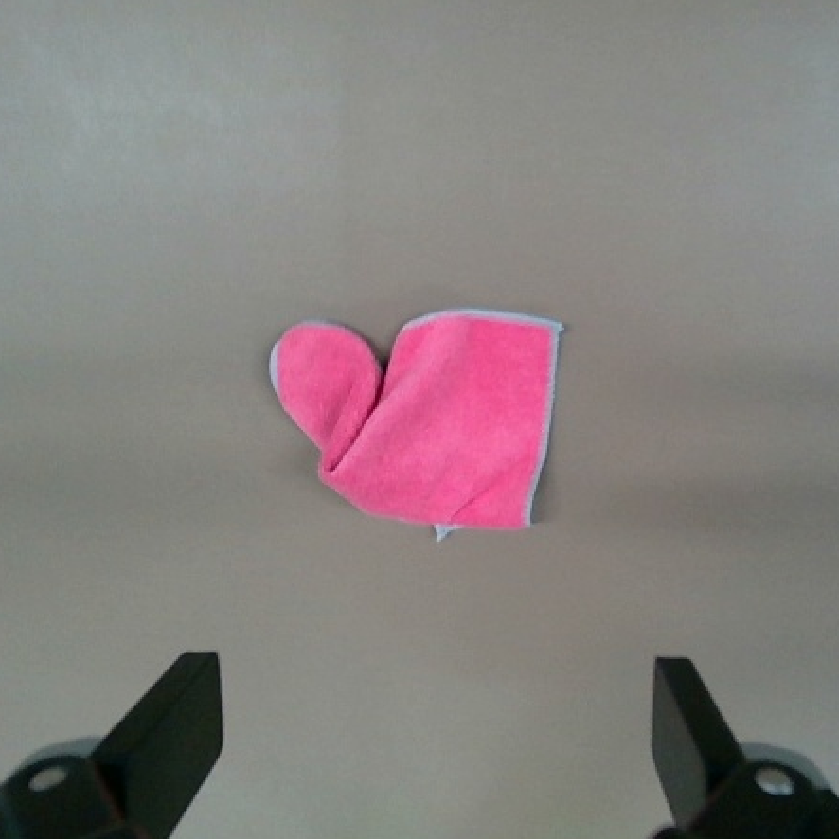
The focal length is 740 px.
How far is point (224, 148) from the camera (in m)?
0.466
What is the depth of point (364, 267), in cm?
48.6
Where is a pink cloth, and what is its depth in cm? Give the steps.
Position in the image: (436, 440)
Edges: (281, 401), (546, 433)
Size in the image = √((546 − 281)² + (433 − 401)²) = 267 px
Actual size ≈ 18.1 cm
Depth = focal length × actual size / size in the image = 740 × 18.1 / 267 = 50.2 cm
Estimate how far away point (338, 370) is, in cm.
48.9
